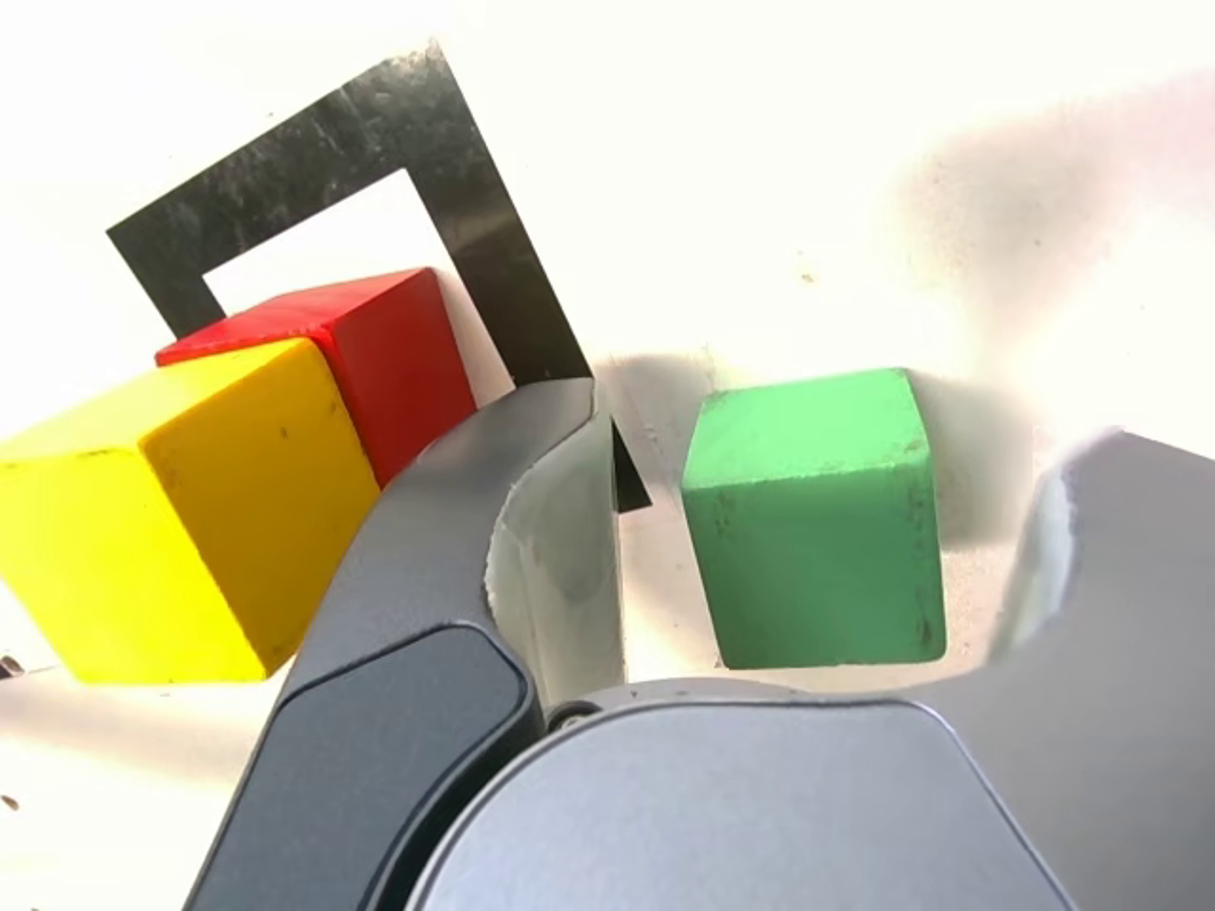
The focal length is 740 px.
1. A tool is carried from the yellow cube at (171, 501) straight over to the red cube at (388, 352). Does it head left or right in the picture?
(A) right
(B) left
A
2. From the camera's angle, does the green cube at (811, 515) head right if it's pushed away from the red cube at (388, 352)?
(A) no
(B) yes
B
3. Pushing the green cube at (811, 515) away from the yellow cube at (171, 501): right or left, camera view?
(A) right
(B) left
A
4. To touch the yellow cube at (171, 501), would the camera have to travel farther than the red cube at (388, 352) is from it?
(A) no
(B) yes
A
